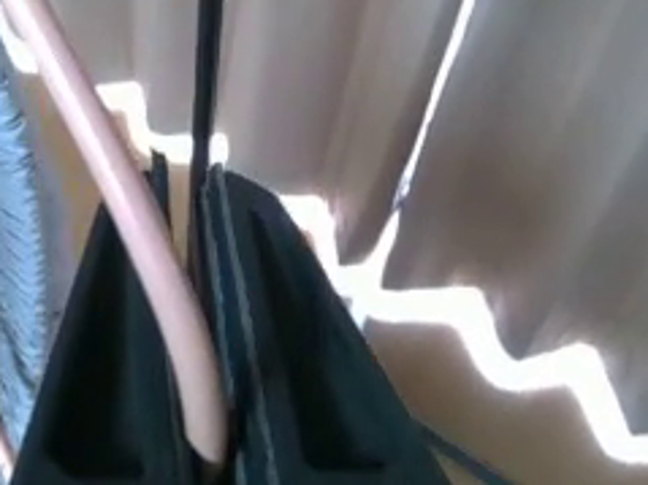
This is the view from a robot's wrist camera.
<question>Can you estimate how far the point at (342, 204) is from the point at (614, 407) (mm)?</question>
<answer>439</answer>
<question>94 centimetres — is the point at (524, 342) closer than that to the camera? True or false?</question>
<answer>false</answer>
